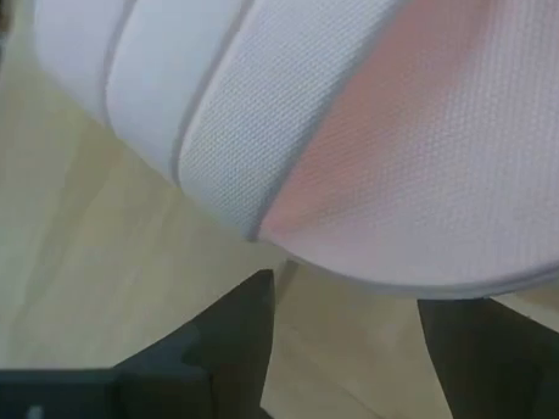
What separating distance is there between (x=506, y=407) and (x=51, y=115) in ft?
1.668

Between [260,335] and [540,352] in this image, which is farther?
[260,335]

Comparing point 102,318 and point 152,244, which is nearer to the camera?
point 152,244

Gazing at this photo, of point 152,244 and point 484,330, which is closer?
point 484,330

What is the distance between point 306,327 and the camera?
0.963ft

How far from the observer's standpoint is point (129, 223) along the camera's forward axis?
392mm

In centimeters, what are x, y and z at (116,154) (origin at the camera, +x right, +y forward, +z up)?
(-15.8, 40.2, 5.4)

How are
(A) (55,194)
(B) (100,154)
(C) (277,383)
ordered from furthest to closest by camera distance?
(A) (55,194) > (B) (100,154) > (C) (277,383)

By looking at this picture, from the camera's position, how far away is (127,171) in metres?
0.393

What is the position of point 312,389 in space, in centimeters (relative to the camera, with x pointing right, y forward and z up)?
(2.5, 29.1, -13.4)

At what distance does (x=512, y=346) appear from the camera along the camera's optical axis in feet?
0.203

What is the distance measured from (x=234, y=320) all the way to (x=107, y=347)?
0.396 metres

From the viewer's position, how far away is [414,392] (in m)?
0.251

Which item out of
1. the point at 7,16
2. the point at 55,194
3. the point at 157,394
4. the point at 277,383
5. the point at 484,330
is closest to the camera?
the point at 157,394

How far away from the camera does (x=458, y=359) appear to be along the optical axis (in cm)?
8.0

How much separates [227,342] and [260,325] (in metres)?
0.021

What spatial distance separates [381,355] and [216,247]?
158 mm

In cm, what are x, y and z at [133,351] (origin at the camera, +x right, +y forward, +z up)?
(-14.0, 39.4, -13.8)

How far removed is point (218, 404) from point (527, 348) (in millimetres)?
50

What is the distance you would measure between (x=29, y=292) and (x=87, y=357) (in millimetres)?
118

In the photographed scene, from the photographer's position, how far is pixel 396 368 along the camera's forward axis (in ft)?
0.845

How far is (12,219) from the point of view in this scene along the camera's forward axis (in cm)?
50.1

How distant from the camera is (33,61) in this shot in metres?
0.475
